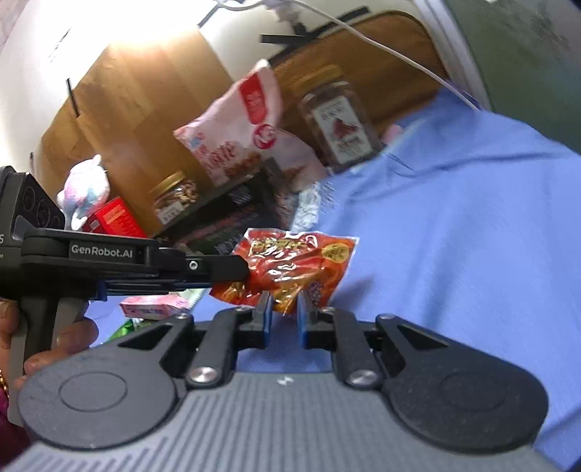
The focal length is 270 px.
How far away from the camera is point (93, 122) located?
51.9 centimetres

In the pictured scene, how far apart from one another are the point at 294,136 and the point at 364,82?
0.170 metres

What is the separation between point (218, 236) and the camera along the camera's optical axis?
0.352m

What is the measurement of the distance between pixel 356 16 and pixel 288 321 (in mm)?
527

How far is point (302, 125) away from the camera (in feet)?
1.449

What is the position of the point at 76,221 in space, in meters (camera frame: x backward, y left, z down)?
(-0.479, 0.475, -0.027)

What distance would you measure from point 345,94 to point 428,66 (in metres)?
0.221

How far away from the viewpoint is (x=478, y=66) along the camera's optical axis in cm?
30.8

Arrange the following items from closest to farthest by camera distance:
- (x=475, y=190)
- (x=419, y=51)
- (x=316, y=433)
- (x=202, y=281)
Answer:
(x=316, y=433), (x=202, y=281), (x=475, y=190), (x=419, y=51)

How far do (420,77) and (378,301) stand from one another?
46.5 centimetres

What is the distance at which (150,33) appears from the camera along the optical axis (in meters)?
0.409

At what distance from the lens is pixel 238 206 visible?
327 mm

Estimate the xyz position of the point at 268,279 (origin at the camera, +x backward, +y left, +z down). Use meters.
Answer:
(-0.159, 0.010, 0.028)

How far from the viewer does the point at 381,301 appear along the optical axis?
0.159 meters

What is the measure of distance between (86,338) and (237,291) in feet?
0.353

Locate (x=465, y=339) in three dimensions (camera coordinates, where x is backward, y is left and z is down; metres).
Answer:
(-0.105, -0.090, 0.053)

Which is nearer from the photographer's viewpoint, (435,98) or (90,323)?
(90,323)

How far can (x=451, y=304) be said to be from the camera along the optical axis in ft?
0.411

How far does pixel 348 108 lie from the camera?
368 millimetres

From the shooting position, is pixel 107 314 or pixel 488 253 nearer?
pixel 488 253

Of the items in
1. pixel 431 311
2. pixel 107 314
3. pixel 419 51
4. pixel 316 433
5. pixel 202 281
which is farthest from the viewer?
pixel 107 314

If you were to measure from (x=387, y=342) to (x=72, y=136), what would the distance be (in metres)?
0.833

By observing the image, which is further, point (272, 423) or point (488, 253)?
point (488, 253)
